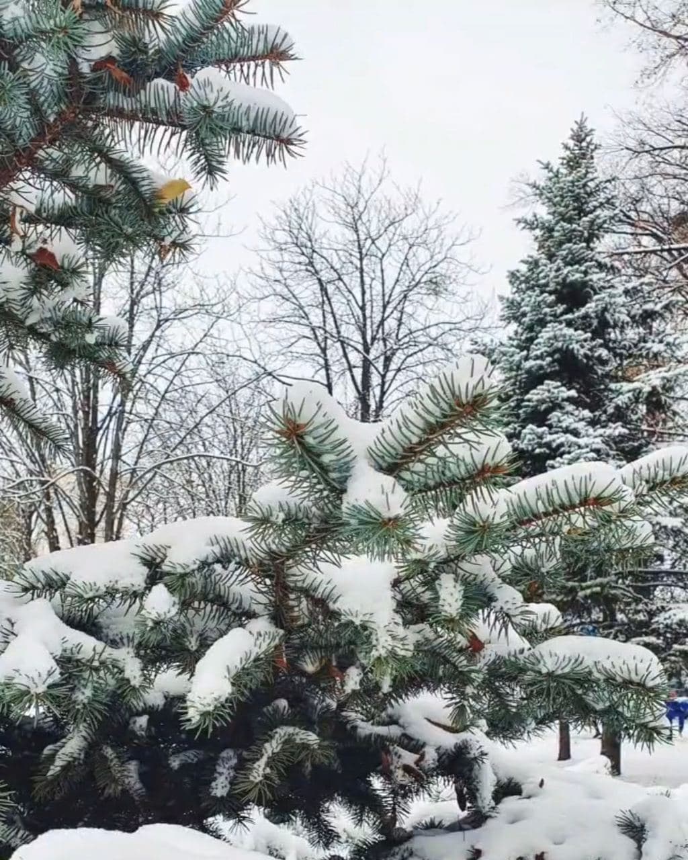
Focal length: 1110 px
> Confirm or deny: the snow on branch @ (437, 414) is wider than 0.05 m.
yes
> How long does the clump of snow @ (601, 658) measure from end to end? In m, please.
0.19 m
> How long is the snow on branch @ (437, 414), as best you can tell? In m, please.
0.19 m
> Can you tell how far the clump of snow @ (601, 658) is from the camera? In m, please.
1.59 m
